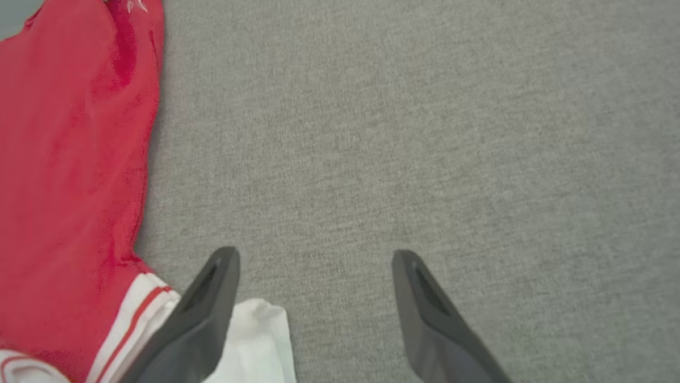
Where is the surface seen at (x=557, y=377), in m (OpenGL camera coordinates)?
(0.067, -0.058, -0.124)

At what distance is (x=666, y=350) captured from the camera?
0.124m

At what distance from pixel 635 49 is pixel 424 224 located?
0.408 ft

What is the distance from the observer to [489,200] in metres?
0.157

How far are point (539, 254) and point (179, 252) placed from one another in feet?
0.467

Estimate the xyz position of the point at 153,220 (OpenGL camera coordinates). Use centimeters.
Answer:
(-8.8, -1.3, -18.0)

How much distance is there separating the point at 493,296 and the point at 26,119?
28.1cm

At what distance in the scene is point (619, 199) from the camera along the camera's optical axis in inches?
5.89

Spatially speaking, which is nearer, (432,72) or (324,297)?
(324,297)

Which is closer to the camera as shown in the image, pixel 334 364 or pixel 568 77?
pixel 334 364

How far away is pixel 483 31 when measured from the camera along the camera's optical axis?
20.6 centimetres

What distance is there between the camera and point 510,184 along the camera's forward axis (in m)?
0.159

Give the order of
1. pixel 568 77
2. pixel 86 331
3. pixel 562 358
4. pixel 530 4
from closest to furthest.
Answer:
1. pixel 562 358
2. pixel 86 331
3. pixel 568 77
4. pixel 530 4

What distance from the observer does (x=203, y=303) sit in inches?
3.13

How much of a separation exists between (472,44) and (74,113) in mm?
221

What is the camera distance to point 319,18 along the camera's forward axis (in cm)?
23.8

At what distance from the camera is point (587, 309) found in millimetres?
133

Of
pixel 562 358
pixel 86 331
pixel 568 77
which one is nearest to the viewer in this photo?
pixel 562 358

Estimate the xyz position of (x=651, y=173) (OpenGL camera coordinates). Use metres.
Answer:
(0.113, 0.006, -0.153)

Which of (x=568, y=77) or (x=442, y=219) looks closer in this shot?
(x=442, y=219)

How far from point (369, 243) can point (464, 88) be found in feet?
0.282

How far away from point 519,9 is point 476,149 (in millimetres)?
90

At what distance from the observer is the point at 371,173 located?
0.172 m
